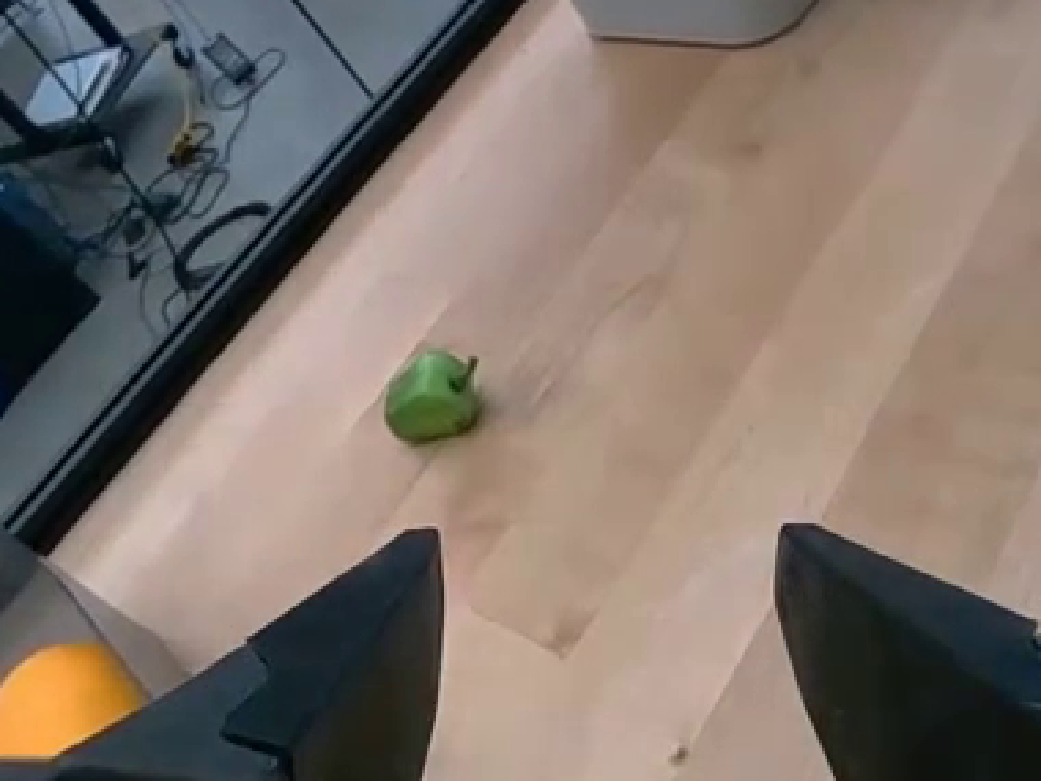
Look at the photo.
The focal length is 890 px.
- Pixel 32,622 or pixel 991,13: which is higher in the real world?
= pixel 32,622
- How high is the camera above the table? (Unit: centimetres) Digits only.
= 24
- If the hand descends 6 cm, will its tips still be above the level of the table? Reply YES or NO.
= YES
